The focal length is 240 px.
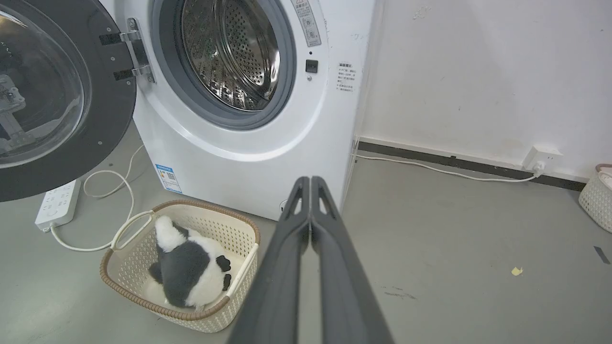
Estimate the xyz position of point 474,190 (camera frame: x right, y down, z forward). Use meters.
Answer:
(0.643, 0.015, 0.902)

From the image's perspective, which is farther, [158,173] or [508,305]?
[158,173]

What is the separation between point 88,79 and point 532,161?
1.36 meters

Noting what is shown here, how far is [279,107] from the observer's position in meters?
0.51

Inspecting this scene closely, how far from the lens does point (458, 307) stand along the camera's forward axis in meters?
0.58

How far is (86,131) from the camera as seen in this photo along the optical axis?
504 millimetres

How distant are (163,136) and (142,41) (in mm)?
233

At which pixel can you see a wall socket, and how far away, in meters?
(541, 158), 0.840 meters

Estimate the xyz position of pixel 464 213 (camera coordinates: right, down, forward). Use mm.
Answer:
(543, 93, 814)

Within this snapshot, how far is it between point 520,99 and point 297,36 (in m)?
0.83

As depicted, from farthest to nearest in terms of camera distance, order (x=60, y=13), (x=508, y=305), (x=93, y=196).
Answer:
1. (x=93, y=196)
2. (x=508, y=305)
3. (x=60, y=13)

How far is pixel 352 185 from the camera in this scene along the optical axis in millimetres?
903

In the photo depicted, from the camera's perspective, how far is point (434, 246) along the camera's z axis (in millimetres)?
711

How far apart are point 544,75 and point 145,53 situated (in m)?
1.16

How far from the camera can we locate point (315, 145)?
519 mm

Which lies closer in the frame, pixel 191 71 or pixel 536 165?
pixel 191 71

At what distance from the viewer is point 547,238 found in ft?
2.40

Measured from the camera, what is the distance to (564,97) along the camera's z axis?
739 millimetres

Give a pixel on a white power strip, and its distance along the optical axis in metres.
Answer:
(56, 205), 0.750 metres
